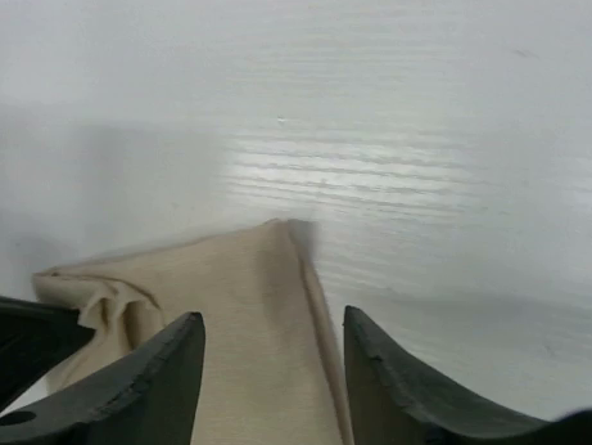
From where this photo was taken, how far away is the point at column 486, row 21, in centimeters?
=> 18 cm or so.
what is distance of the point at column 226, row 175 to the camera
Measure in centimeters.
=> 23 cm from the camera.
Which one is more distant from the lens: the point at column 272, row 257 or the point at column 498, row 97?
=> The point at column 272, row 257 is further.
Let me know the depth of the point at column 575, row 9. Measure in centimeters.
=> 17 cm, roughly.
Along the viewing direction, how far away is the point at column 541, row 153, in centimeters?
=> I'd estimate 18 cm.
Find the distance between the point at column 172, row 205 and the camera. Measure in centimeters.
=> 24 cm.
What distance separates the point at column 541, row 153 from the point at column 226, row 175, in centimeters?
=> Estimated: 13 cm.
